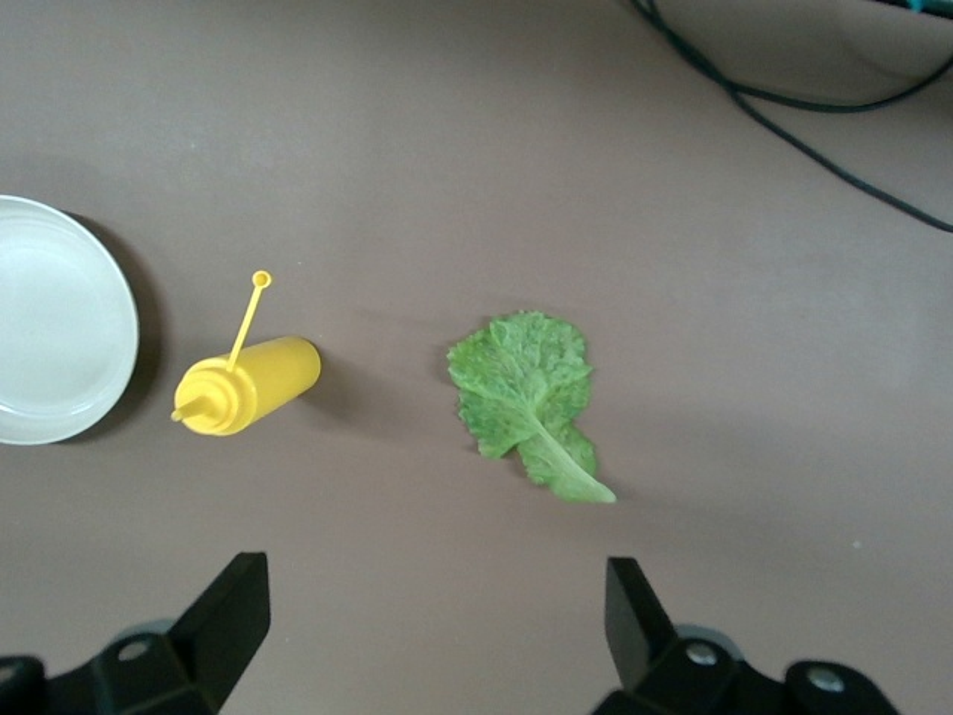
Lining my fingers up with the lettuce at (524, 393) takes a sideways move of 4.9 cm to the right.
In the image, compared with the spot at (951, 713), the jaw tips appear higher.
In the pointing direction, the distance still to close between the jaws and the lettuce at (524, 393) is 29.8 cm.
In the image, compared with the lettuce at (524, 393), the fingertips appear lower.
